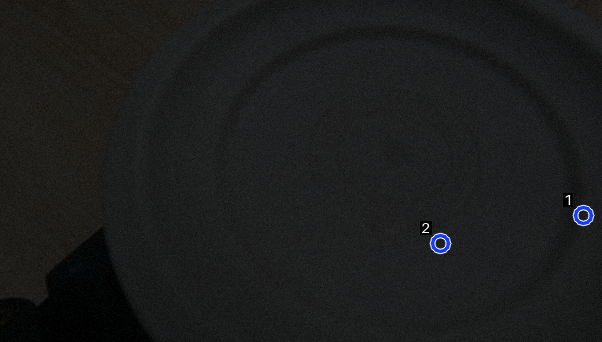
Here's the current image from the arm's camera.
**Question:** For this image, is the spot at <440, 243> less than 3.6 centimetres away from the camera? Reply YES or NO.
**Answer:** NO

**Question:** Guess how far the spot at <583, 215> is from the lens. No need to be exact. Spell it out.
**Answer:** seven centimetres

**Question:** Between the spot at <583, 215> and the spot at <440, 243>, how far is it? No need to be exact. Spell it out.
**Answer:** three centimetres

